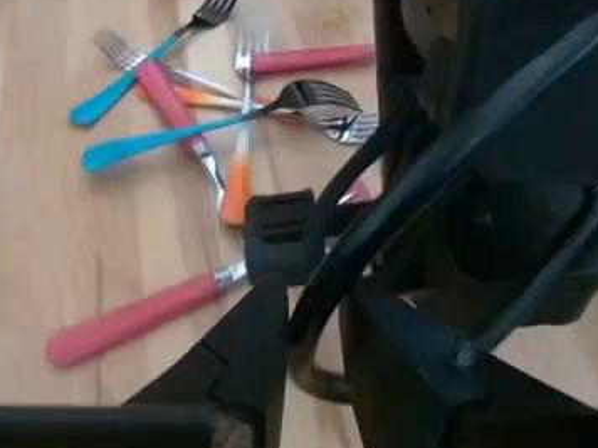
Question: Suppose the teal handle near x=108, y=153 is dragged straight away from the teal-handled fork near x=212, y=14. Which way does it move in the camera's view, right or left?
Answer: left

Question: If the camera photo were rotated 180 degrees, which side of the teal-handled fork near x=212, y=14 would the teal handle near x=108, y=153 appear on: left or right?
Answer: right

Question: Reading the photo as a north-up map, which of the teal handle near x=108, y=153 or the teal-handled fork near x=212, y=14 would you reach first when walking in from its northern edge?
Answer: the teal-handled fork

